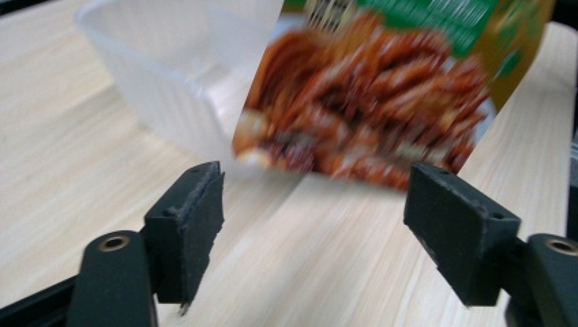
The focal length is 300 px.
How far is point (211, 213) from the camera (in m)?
0.09
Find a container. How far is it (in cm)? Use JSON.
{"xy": [179, 48], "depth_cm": 27.0}
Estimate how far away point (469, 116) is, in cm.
17.8
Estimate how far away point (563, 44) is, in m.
0.40
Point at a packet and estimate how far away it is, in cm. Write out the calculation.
Pixel: (387, 76)
Endpoints: (248, 94), (510, 94)
Apparent size = 510 - 248 = 262 px
Physical size ≈ 15.1 cm
Distance = focal length × physical size / apparent size = 300 × 15.1 / 262 = 17.3 cm
